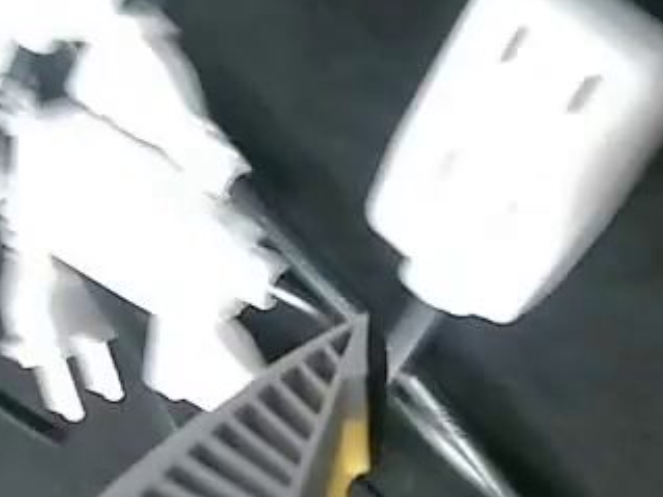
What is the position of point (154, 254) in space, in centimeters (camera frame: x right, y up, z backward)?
(-3.5, -0.1, -19.4)

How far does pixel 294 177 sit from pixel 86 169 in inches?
1.63

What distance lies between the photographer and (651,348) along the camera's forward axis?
0.505 feet

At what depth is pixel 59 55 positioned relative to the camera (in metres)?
0.204

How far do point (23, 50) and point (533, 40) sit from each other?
0.389 feet

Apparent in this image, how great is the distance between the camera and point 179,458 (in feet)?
0.333

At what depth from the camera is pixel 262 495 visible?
0.097 metres

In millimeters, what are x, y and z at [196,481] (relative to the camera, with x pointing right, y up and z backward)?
(-13, -23, -99)

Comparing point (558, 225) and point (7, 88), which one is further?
point (7, 88)

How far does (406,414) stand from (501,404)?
0.023 meters

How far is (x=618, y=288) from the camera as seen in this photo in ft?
0.508

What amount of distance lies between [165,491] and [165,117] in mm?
106

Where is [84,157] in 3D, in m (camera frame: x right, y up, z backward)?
(-0.049, 0.019, -0.196)

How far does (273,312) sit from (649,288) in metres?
0.081

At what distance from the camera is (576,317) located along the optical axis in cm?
16.2

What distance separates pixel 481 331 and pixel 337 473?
0.236ft

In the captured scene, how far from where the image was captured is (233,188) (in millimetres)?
187

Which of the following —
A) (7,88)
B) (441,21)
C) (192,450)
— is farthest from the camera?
(7,88)

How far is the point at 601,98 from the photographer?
0.123 meters

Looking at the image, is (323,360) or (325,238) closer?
(323,360)

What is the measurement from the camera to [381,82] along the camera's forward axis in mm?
175

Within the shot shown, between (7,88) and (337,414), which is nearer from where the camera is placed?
(337,414)

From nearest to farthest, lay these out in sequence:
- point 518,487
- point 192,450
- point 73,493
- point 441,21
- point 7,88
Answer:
point 192,450, point 441,21, point 518,487, point 7,88, point 73,493
